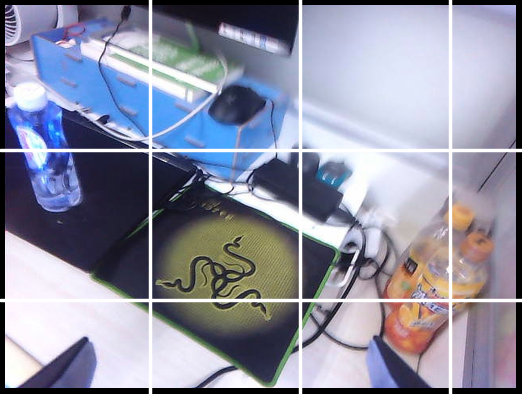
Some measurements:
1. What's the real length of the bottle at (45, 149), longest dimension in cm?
Roughly 18.4 centimetres
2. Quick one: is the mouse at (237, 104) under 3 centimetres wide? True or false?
False
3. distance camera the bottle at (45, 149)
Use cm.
Roughly 44.6 centimetres
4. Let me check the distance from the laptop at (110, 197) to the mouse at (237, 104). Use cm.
Roughly 25.5 centimetres
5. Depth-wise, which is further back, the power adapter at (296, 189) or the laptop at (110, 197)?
The power adapter
